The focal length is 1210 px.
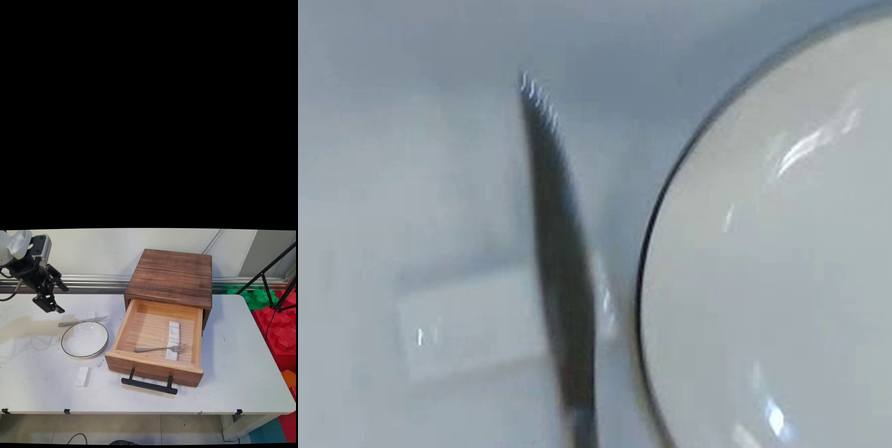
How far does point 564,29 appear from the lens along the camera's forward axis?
0.420 metres

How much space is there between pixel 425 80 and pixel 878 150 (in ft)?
0.514

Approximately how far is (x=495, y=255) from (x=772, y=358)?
0.100 m

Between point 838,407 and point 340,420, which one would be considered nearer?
point 838,407

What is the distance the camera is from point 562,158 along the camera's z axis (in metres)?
0.414

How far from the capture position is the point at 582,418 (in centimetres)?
40.2

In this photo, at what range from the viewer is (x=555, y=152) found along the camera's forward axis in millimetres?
415

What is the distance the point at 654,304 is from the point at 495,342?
0.058 meters

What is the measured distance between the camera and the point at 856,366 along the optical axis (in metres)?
0.383

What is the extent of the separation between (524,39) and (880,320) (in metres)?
0.152

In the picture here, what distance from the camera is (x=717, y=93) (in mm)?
405

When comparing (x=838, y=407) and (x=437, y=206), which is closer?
(x=838, y=407)

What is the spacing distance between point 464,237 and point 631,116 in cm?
7.1

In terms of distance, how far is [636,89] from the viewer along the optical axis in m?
0.411

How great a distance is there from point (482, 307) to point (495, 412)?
0.124 feet

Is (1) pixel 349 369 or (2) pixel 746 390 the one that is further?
(1) pixel 349 369

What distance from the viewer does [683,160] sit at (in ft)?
1.254

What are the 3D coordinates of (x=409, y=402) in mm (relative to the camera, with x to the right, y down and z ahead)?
(-64, 62, 416)

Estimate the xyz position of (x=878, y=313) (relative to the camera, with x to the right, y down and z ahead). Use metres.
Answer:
(0.089, 0.028, 0.383)

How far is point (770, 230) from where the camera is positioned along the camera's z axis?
38.9 cm

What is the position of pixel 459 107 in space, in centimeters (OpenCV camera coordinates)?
(-4.7, -4.0, 42.5)
